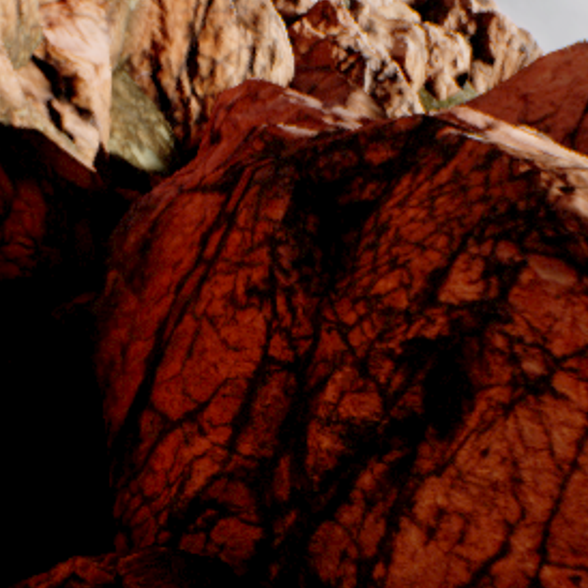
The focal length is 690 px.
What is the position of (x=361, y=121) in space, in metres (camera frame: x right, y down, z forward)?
(1.82, -4.52, 20.16)

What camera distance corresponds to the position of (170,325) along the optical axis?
54.3ft

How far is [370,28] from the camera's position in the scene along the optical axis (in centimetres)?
6126

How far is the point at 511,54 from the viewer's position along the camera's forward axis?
2902 inches

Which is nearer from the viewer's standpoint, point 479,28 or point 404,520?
point 404,520

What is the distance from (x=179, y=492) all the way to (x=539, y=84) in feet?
117

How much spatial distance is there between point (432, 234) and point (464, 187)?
1203mm

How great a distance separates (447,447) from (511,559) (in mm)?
2268

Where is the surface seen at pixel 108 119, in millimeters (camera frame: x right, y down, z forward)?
(-7686, -6889, 29943)

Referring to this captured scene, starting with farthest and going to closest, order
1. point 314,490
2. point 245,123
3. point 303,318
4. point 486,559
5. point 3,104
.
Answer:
point 3,104
point 245,123
point 303,318
point 314,490
point 486,559

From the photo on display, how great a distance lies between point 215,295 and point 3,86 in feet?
42.6

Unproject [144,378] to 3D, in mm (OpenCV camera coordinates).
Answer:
(-3681, 2149, 16692)

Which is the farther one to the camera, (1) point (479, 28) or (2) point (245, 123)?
(1) point (479, 28)

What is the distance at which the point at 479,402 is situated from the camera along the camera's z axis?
1216 centimetres

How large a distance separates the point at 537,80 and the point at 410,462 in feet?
113

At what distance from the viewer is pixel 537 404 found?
11.8m

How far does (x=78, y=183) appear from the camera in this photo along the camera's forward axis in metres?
25.0

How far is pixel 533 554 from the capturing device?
11615mm

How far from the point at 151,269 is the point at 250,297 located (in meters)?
5.27

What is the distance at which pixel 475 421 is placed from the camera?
12.1 metres

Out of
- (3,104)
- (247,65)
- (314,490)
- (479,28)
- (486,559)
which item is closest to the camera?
(486,559)

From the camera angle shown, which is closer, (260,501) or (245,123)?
(260,501)

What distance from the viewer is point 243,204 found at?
1603 centimetres
